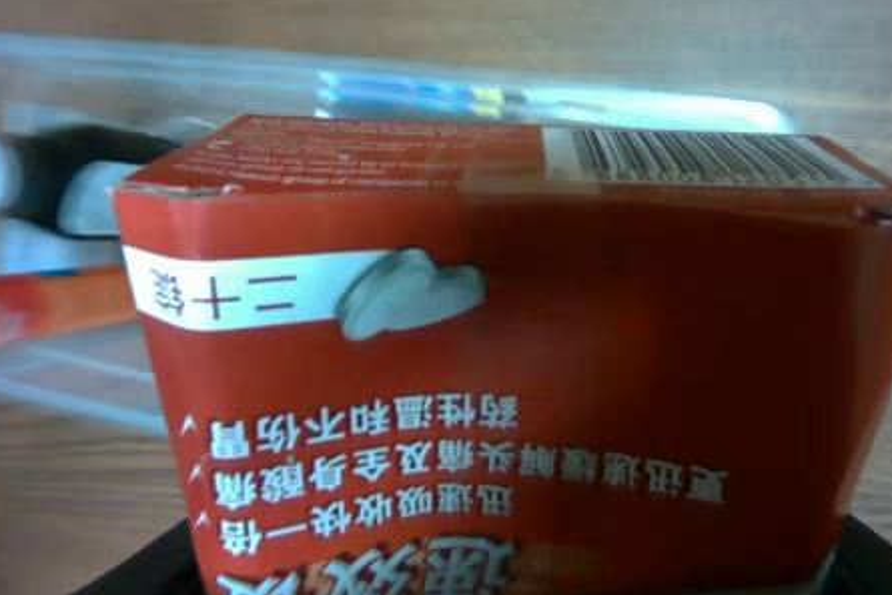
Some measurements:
**Compute the distance along the gripper's forward axis from the finger tips to the container at (1, 73). I need it in centimeters. Return JSON.**
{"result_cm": 29}

**Does the container at (1, 73) lie left or right of the jaws? Return JSON.**
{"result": "left"}

**To point the jaws dead-on at the red box at (522, 373), how much should they move horizontally and vertically in the end effector's frame (centimeters)? Return JSON. Use signs: + is right and up.**
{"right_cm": 0, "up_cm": 4}

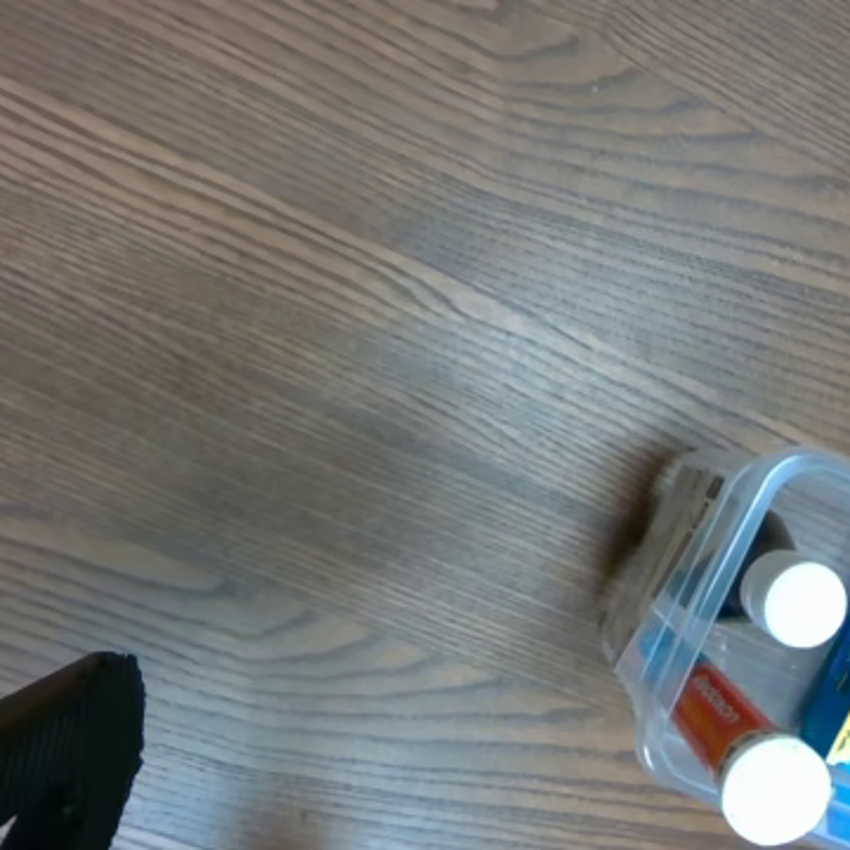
**Compute the distance along the gripper's forward axis from the finger tips to the container at (695, 556). I need it in centimeters. Return JSON.**
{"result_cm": 18}

**Does the container at (695, 556) lie left or right of the jaws? Return JSON.**
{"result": "right"}

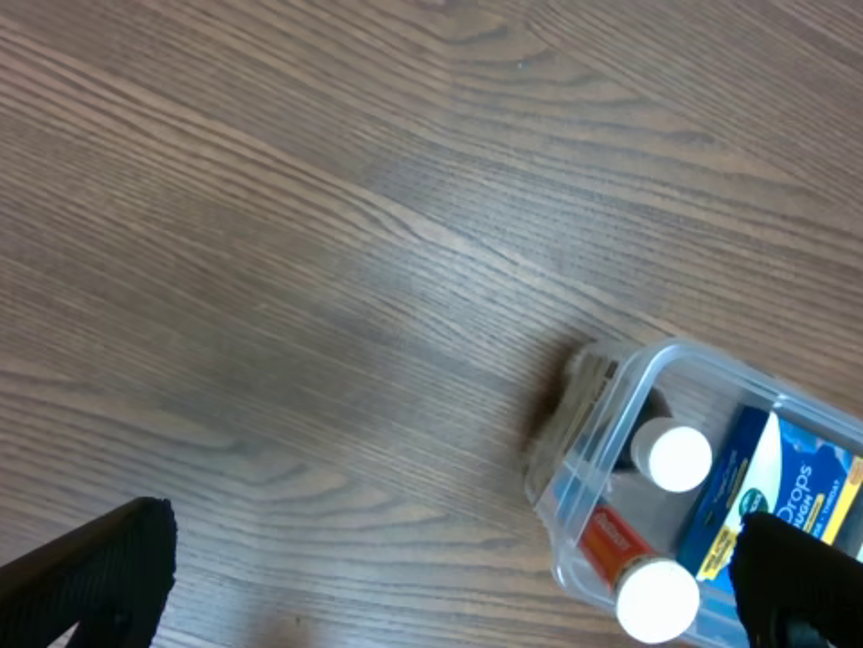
**Compute the distance along the gripper's forward axis from the finger tips to the container at (596, 432). I need it in centimeters. Return JSON.**
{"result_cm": 17}

**Does the container at (596, 432) lie left or right of the jaws? Return JSON.**
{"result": "right"}

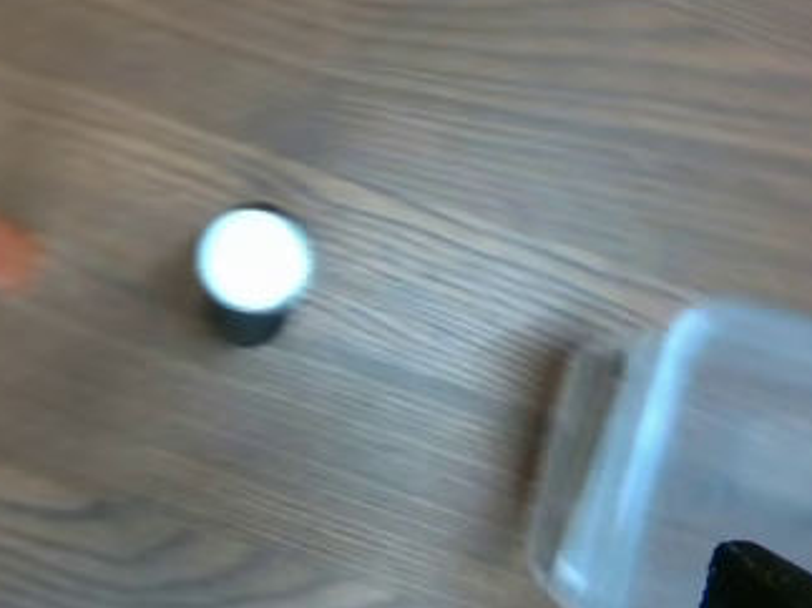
**Compute the distance along the gripper's forward axis from the finger tips to the small black bottle at (252, 275). I need it in centimeters. Return JSON.**
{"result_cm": 14}

**Does the small black bottle at (252, 275) lie left or right of the jaws? Return JSON.**
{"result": "left"}

